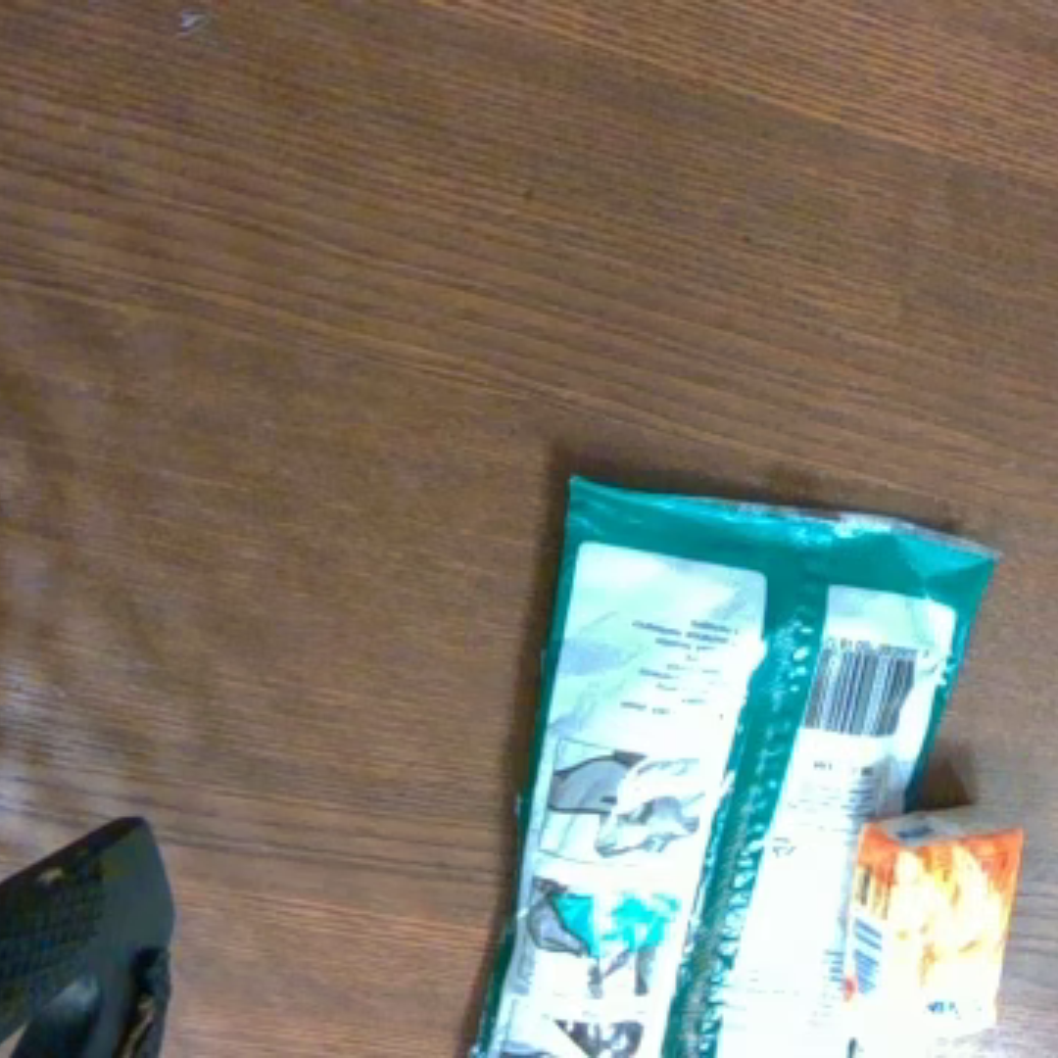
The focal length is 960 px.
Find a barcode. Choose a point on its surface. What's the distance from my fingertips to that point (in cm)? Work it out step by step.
Where the fingertips would meet: pixel (648, 871), depth ~ 9.5 cm
Barcode: pixel (865, 674), depth ~ 30.9 cm
Forward = object depth - fingertip depth = 30.9 - 9.5 = 21.4 cm
Right of the fingertips ~ 6.8 cm
Down from the fingertips ~ 1.2 cm
Total distance = sqrt(forward**2 + right**2 + down**2) = sqrt(21.4**2 + 6.8**2 + 1.2**2) = 22.5 cm
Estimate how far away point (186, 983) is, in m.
0.316
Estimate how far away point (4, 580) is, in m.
0.287
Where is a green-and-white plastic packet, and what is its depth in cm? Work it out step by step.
Location: (753, 656)
Edge pixels: (533, 762), (869, 819)
Span in pixels = sqrt((869 - 533)**2 + (819 - 762)**2) = 341 px
Real span ~ 11.4 cm
Distance = focal length * real span / span in pixels = 960 * 11.4 / 341 = 32.1 cm
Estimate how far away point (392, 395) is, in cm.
29.2
